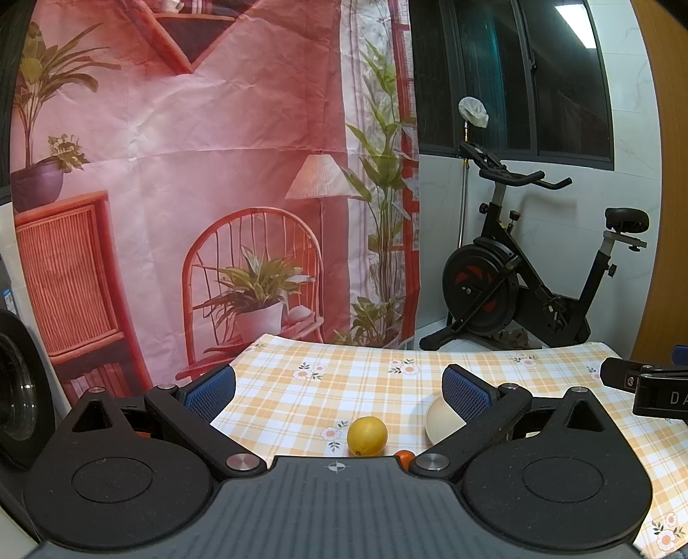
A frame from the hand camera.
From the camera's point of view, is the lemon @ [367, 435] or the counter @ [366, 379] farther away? The counter.
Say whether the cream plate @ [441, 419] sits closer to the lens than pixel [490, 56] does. Yep.
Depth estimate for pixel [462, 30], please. 150.7 centimetres.
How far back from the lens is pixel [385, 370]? 62.7 centimetres.
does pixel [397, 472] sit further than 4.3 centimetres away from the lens Yep.
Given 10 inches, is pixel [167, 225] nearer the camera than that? Nope.
